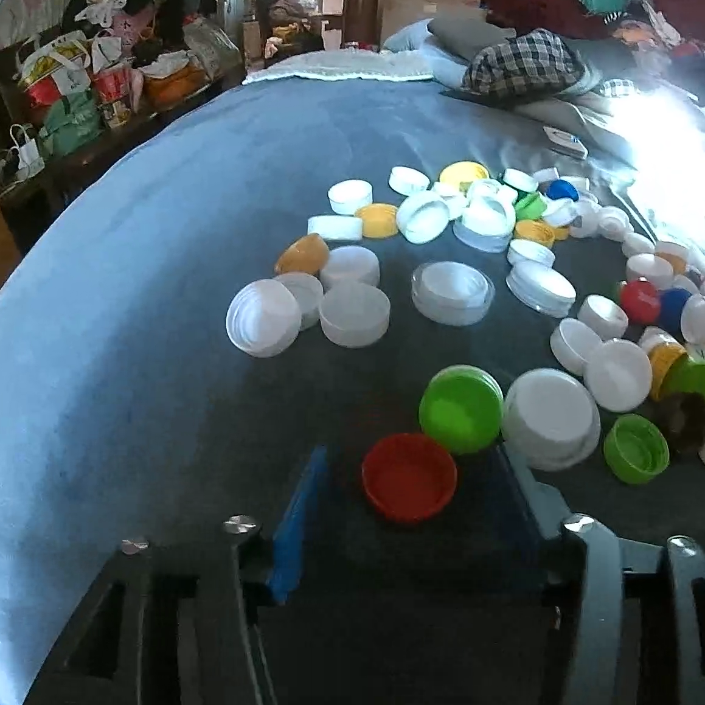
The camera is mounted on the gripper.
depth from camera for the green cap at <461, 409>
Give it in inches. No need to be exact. roughly 5 in
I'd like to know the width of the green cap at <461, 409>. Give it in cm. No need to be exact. roughly 3 cm
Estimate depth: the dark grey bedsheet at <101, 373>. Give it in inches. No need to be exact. roughly 5 in
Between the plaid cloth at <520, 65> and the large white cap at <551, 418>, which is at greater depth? the plaid cloth
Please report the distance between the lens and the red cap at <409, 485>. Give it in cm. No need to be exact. roughly 12 cm
